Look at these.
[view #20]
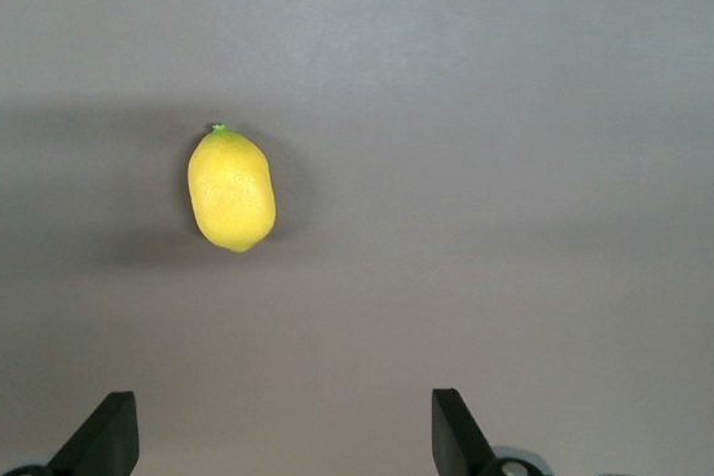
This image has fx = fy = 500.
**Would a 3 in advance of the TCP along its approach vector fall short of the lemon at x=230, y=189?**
Yes

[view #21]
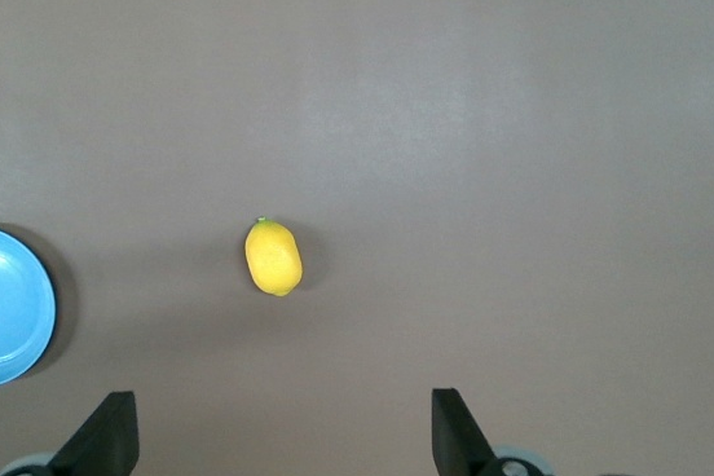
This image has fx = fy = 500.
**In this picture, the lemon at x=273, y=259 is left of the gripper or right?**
Left

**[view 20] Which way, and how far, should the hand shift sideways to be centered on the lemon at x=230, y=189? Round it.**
Left: 2 in

